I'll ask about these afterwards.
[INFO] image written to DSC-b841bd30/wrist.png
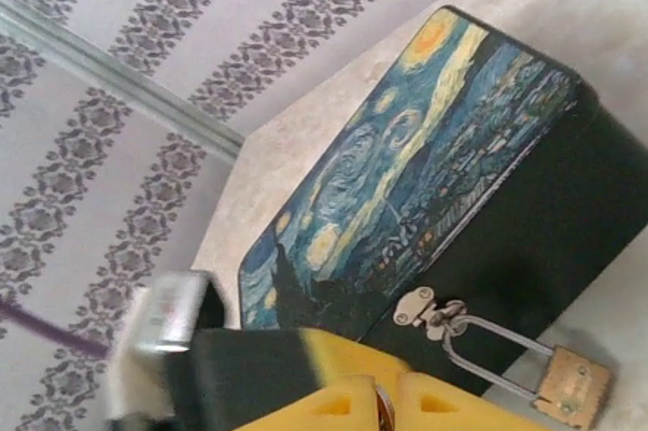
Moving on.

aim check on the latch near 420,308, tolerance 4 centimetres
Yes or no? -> no
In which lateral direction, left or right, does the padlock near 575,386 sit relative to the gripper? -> right
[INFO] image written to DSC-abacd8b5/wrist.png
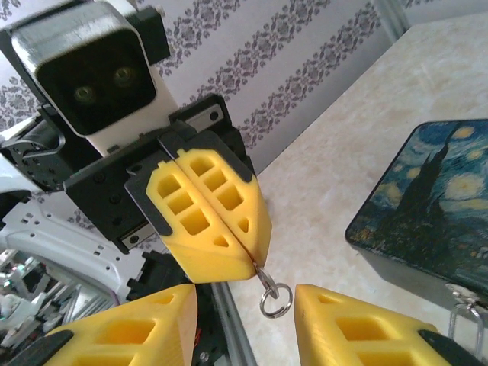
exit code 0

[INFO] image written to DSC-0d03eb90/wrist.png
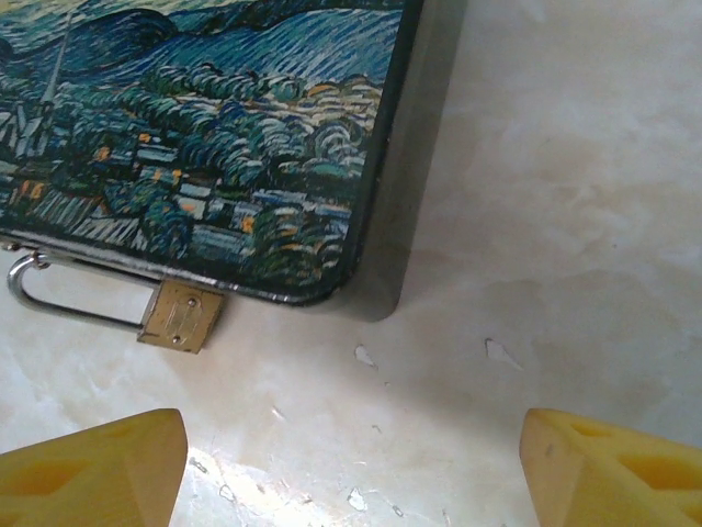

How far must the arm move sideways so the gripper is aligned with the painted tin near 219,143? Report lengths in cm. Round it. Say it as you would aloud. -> three centimetres to the left
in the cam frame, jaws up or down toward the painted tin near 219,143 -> up
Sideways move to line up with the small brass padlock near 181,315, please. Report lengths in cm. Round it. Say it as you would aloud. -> seven centimetres to the left
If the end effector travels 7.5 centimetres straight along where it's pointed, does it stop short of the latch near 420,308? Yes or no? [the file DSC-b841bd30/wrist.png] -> yes
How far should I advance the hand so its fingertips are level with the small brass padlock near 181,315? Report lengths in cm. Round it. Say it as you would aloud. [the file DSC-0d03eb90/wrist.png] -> eight centimetres
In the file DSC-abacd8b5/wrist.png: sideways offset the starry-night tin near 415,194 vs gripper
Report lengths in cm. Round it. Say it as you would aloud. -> seventeen centimetres to the right
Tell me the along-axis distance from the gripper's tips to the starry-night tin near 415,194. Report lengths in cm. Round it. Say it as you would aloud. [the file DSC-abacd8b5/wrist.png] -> nineteen centimetres
